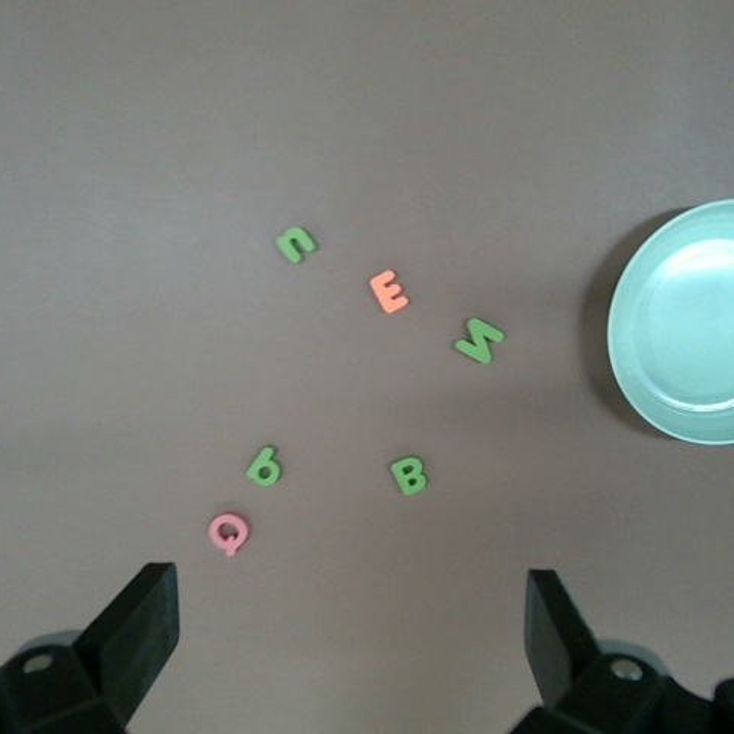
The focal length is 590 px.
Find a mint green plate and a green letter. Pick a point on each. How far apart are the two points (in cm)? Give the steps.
Mint green plate: at (730, 312), depth ~ 49.6 cm
Green letter: at (407, 470), depth ~ 51.7 cm
Offset across the image ~ 30.3 cm
Depth offset = 51.7 - 49.6 = 2.1 cm
Distance = sqrt(offset across the image**2 + depth offset**2) = sqrt(30.3**2 + 2.1**2) = 30.4 cm
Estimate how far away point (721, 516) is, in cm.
53.4
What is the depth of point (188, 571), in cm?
53.1
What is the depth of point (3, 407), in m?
0.499
